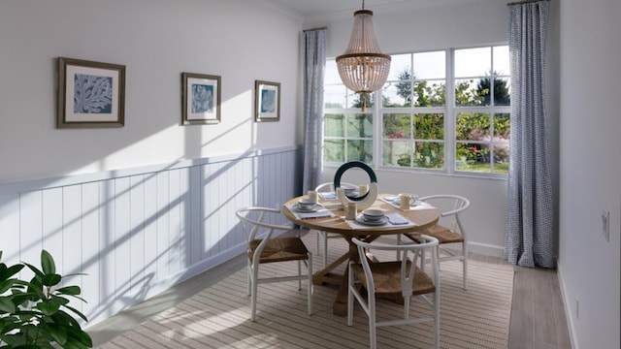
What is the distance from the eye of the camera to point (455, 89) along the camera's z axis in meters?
4.48

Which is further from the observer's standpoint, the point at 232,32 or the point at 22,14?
the point at 232,32

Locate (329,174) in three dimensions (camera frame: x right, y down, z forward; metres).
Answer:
(0.25, -0.01, 5.32)

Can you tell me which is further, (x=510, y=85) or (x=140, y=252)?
(x=510, y=85)

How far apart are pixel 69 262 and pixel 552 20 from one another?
4.57 metres

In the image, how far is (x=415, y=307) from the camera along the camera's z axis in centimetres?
311

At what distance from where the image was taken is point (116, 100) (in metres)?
2.98

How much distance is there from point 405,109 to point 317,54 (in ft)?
4.27

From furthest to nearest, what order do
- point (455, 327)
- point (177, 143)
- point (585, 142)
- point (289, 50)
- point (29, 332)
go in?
point (289, 50)
point (177, 143)
point (455, 327)
point (585, 142)
point (29, 332)

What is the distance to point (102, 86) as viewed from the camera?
288cm

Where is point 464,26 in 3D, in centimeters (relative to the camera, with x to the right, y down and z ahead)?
(162, -156, 431)

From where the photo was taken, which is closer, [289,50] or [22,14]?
[22,14]

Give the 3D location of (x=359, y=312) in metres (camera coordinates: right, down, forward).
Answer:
(0.36, 1.02, 3.03)

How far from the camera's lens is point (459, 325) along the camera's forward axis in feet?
9.43

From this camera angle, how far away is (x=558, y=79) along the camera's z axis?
387cm

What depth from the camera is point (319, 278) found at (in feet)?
11.5

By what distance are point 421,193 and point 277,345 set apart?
2733 mm

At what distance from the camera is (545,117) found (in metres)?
3.85

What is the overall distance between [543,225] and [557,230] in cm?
21

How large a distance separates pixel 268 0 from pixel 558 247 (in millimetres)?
3942

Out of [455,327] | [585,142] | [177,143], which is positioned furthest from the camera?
[177,143]

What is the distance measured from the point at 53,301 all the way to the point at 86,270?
1419 mm

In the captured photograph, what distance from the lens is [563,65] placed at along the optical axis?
354 centimetres
